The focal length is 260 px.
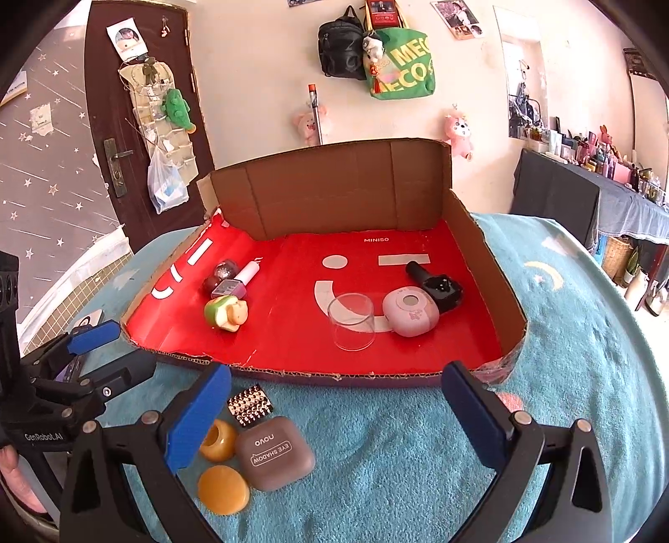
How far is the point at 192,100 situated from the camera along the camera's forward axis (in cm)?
99.2

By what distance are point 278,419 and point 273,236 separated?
1.018 feet

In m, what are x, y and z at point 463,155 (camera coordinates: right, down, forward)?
(0.667, -0.704, 1.079)

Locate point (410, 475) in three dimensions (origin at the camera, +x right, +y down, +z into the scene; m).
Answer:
(0.049, 0.121, 0.129)

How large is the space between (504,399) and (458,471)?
0.224 ft

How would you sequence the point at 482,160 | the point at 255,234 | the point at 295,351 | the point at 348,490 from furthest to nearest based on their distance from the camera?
the point at 482,160, the point at 255,234, the point at 295,351, the point at 348,490

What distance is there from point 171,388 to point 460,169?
151.7 centimetres

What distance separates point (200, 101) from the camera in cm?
105.5

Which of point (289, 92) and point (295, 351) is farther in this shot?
point (289, 92)

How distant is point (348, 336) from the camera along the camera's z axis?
9.06 inches

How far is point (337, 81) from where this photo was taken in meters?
0.973

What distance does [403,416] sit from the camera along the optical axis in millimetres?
165

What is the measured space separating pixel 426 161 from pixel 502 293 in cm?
22.1

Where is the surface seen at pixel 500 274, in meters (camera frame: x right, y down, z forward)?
(0.120, -0.012, 0.158)

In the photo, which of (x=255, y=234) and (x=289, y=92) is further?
(x=289, y=92)

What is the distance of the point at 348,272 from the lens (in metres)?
0.308

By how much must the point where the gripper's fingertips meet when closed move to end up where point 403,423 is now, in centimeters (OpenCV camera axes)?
(4.8, 5.9, 3.2)

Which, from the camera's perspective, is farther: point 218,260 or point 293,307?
point 218,260

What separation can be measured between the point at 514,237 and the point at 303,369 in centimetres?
37.0

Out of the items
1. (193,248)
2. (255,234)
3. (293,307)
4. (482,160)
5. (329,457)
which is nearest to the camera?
(329,457)

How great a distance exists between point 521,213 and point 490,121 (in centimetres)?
56.5

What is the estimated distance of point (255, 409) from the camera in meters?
0.168

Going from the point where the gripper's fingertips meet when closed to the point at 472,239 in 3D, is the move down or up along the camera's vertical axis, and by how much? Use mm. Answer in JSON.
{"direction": "up", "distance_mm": 85}

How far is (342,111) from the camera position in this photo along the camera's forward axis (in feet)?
3.551

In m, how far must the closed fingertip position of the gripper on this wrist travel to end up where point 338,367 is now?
0.081

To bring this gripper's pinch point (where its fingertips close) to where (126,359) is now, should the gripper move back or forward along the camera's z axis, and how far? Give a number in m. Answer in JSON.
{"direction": "back", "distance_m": 0.023}

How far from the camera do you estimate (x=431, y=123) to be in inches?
41.62
